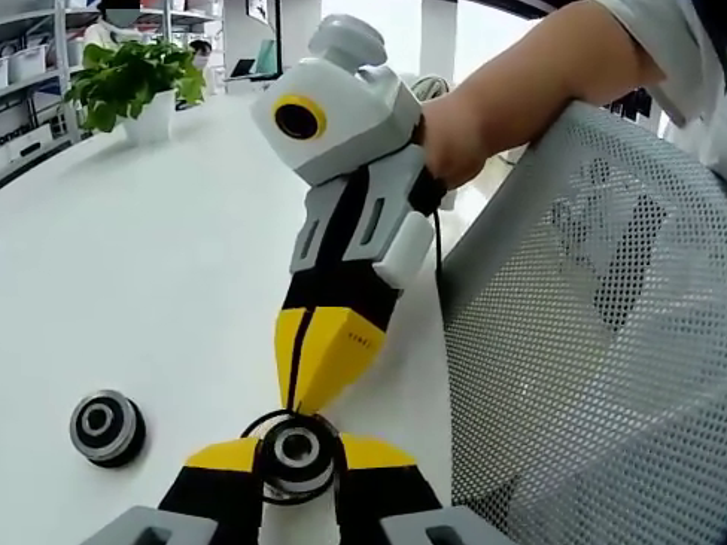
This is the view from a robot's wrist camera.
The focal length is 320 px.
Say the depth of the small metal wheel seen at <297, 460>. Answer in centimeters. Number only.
11.3
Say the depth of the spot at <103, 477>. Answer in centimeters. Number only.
9.2
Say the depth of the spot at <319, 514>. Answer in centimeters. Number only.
10.9
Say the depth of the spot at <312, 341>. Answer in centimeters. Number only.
12.5
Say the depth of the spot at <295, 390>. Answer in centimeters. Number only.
12.5
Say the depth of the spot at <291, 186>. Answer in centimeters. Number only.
37.8
